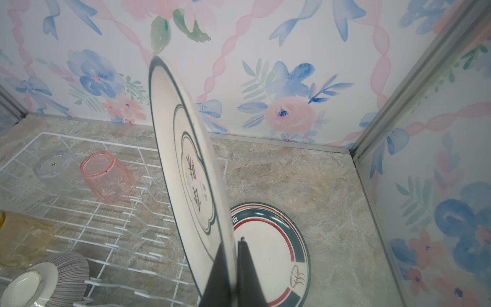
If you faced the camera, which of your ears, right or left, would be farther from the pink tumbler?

Left

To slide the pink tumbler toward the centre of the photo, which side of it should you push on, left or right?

Left

